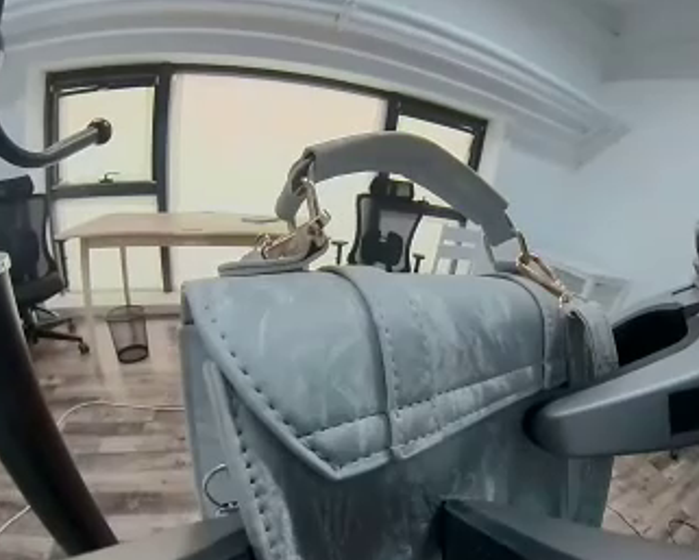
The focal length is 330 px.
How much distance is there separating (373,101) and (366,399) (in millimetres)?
2839

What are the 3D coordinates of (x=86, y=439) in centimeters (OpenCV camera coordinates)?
(-115.3, 62.6, 110.1)

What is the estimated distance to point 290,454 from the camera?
63mm

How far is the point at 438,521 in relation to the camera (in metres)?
0.076

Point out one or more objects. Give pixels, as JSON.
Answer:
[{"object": "curved handle", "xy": [399, 168]}]

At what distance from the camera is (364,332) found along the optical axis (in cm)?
8.0

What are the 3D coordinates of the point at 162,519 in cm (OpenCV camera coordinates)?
(-65.2, 77.0, 84.0)

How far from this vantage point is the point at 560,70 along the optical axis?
7.591ft

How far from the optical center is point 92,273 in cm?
228.3

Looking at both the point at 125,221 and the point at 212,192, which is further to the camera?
the point at 212,192

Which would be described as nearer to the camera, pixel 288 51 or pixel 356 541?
pixel 356 541

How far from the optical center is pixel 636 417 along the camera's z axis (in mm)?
81

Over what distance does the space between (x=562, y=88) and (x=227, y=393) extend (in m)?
3.063

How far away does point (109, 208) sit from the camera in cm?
229.7

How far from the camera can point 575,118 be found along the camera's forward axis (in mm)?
2486

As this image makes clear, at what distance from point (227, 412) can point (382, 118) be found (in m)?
2.852

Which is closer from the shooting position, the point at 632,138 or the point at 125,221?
the point at 125,221
